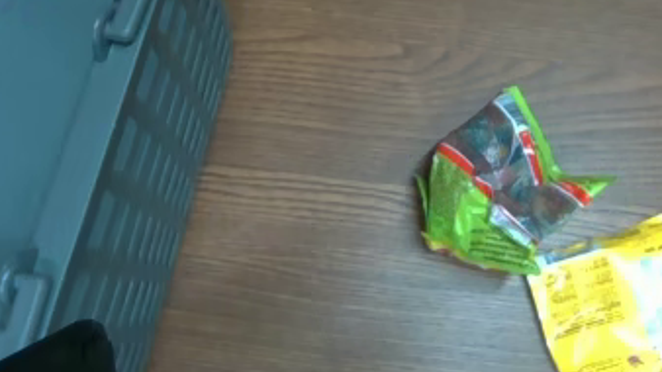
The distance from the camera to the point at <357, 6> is 552 millimetres.
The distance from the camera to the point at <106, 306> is 345 millimetres.
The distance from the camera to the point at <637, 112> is 513 millimetres.
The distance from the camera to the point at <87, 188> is 254 millimetres.
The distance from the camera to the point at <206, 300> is 512 millimetres.
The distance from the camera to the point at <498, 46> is 535 millimetres.
